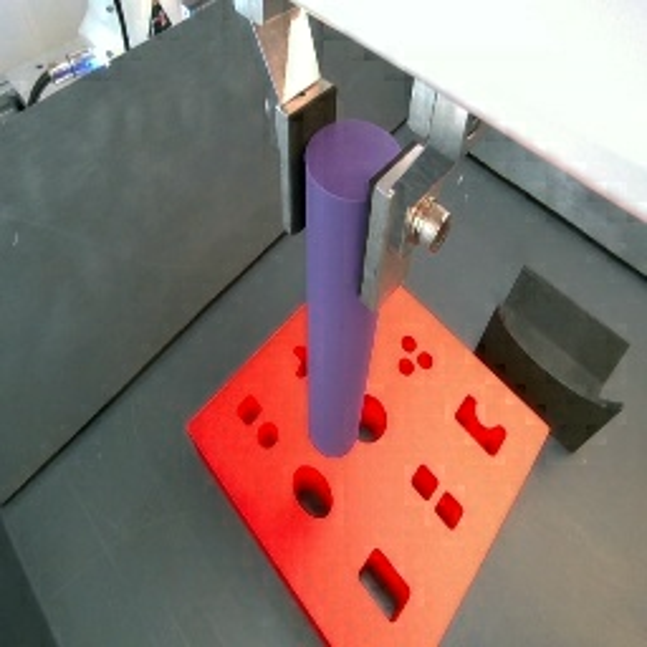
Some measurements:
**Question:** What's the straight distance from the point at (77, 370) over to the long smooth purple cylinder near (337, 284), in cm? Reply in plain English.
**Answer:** Best guess: 32.8 cm.

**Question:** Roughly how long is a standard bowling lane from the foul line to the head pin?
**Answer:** About 18.3 metres (60 feet)

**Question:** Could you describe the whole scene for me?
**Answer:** A metal gripper holds a long purple cylinder above a red board with holes of various shapes cut into it. The board lies on a dark grey surface, with a dark block with a curved face beside it. Dark panels stand around the work area, and some pale equipment with a cable is visible in the top left corner.

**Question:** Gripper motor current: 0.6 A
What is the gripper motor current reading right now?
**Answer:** 0.6 A

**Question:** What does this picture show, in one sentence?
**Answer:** A robot gripper is holding a purple cylinder over a red board that has variously shaped holes in it.

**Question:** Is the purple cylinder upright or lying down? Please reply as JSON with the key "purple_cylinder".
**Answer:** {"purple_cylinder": "upright"}

